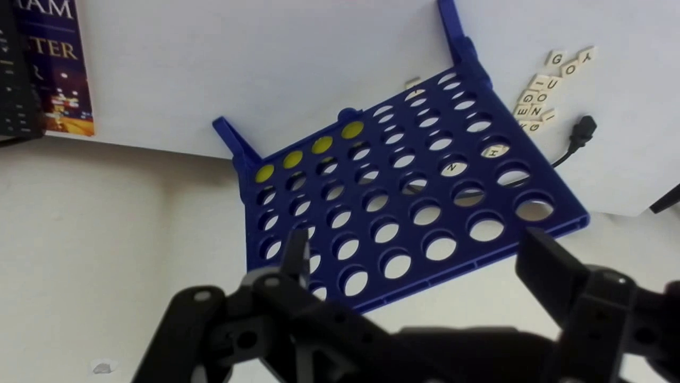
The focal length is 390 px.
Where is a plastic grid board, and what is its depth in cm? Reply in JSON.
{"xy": [452, 104], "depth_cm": 34.0}
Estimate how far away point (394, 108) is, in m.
0.37
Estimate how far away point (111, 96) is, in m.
0.38
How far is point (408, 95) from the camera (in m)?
0.37
